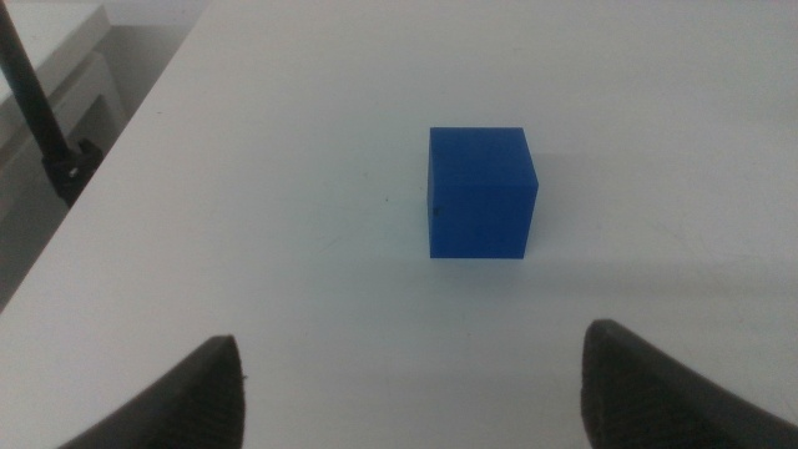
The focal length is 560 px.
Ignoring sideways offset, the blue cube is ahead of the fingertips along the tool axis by 14.7 centimetres.
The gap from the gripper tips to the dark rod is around 42.5 centimetres.
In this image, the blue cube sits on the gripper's right.
